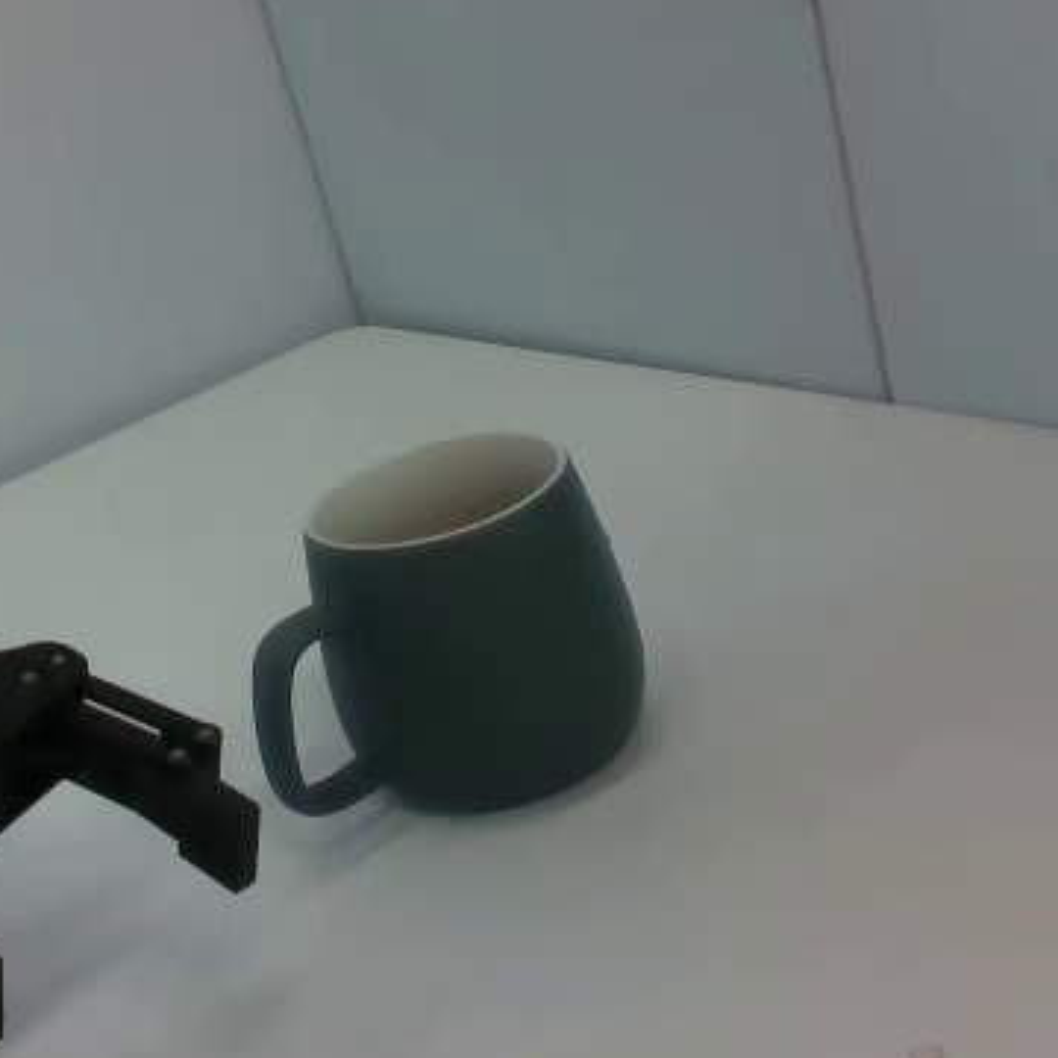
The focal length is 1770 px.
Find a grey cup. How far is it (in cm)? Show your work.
Position in the image: (474, 621)
Edge pixels: (443, 443), (450, 813)
Span in the image = sqrt((450 - 443)**2 + (813 - 443)**2) = 370 px
True span ~ 10.9 cm
Depth = focal length * true span / span in the image = 1770 * 10.9 / 370 = 52.1 cm
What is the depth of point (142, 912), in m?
0.514
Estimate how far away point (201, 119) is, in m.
0.963
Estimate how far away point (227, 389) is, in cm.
98.1
